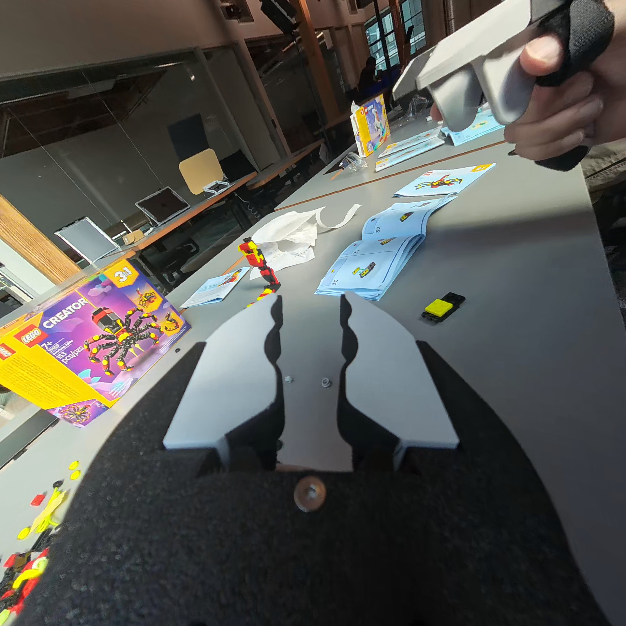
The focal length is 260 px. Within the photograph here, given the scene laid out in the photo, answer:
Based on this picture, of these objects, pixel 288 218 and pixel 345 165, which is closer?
pixel 288 218

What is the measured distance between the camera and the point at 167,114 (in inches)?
150.21

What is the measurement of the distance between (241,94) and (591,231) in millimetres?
6281

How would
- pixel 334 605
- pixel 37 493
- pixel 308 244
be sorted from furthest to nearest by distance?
pixel 308 244 > pixel 37 493 > pixel 334 605

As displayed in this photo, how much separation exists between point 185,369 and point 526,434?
0.180 m

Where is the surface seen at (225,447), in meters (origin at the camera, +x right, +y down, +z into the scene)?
(-0.021, 0.032, 0.062)

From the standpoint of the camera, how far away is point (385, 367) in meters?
0.083

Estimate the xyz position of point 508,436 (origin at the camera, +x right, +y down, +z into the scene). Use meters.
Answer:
(0.047, 0.030, 0.063)

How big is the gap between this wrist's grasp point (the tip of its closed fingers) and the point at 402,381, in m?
0.077

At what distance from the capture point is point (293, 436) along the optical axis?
0.208 meters

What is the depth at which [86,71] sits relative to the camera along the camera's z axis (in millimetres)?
3103

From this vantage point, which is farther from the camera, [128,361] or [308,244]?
[308,244]

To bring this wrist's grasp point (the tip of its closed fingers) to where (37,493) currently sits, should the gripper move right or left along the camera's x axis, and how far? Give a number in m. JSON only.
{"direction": "left", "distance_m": 0.296}

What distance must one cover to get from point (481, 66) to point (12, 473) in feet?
2.018

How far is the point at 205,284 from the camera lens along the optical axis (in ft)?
1.943

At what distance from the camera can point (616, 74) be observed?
0.164m

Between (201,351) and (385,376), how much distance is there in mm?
60

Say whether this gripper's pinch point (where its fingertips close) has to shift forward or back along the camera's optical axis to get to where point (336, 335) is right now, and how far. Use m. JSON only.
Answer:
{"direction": "forward", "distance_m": 0.135}

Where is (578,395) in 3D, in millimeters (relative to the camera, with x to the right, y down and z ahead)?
(153, 48, 151)

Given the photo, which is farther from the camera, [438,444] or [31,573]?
[31,573]

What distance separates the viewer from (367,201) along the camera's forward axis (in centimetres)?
57.3

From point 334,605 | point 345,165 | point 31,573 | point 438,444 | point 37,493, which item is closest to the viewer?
point 334,605

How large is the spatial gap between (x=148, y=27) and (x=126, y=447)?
18.570 feet

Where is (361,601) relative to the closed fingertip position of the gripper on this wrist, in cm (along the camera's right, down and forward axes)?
(0.7, 5.1, -10.5)

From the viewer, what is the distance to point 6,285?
8.814 ft

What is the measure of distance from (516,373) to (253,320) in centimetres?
17.8

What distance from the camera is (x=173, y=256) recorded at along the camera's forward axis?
262.0cm
